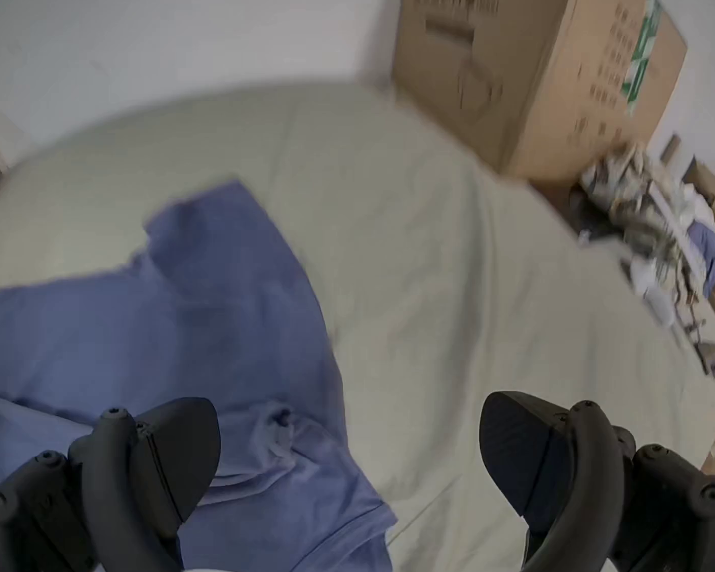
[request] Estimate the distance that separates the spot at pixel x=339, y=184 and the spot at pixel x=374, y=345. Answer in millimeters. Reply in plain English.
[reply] In the real scene, the spot at pixel x=339, y=184 and the spot at pixel x=374, y=345 are separated by 262mm, point to point.
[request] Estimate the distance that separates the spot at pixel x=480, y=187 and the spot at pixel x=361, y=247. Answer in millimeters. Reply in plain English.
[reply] In the real scene, the spot at pixel x=480, y=187 and the spot at pixel x=361, y=247 are separated by 279mm, point to point.
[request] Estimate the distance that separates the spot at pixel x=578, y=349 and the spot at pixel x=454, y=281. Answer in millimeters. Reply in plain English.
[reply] In the real scene, the spot at pixel x=578, y=349 and the spot at pixel x=454, y=281 are separated by 181mm, point to point.
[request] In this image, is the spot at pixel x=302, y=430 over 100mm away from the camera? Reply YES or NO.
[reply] YES
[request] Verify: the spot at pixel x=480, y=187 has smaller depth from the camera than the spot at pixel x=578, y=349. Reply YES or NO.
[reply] NO
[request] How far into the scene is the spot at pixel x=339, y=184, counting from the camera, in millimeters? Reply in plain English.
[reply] The camera sees the spot at pixel x=339, y=184 at a depth of 417mm.
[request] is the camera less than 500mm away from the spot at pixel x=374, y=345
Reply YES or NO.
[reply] YES
